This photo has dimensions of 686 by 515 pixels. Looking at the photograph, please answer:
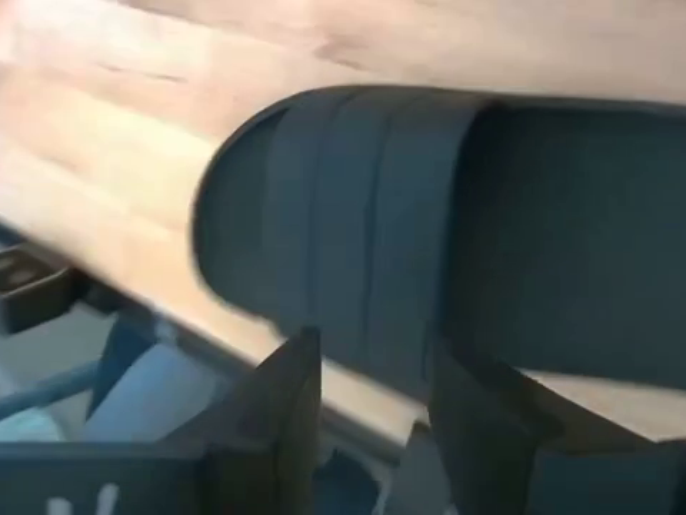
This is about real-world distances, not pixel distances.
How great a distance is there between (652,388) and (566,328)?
3.7cm

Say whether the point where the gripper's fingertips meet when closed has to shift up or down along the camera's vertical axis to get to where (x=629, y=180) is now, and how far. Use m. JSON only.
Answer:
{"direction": "up", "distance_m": 0.044}

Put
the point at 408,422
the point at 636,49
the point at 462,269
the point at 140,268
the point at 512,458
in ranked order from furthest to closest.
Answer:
1. the point at 140,268
2. the point at 408,422
3. the point at 462,269
4. the point at 636,49
5. the point at 512,458

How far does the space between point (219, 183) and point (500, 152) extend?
12.3cm

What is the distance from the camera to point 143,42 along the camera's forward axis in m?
0.216

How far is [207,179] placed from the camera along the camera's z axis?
0.708 ft

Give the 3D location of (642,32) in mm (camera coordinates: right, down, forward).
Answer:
(90, -68, 141)

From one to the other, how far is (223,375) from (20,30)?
0.714ft

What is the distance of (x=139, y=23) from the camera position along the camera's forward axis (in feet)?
0.702

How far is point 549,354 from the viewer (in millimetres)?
175

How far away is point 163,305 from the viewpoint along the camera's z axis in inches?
10.29

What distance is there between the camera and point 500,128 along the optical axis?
6.34 inches

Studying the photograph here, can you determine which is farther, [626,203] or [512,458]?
[626,203]

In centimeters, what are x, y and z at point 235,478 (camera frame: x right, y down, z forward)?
(-0.9, 1.9, 4.0)

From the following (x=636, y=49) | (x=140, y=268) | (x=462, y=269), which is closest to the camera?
(x=636, y=49)

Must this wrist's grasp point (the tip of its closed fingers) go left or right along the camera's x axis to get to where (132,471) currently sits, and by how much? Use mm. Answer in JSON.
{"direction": "left", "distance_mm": 24}

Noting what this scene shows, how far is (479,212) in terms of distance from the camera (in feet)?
0.555

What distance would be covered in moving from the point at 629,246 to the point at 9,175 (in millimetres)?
337

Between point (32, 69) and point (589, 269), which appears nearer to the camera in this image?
point (589, 269)

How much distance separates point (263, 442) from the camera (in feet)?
0.182

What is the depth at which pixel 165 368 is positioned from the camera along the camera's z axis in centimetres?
27.1

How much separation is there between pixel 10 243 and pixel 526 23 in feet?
1.086

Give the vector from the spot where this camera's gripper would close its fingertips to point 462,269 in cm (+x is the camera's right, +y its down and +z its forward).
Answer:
(3.7, -1.5, 6.9)

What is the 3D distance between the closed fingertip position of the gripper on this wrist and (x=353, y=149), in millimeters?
75

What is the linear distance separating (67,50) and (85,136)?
0.043 m

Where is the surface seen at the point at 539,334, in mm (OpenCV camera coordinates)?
(74, 29, 175)

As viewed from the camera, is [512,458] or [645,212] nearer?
[512,458]
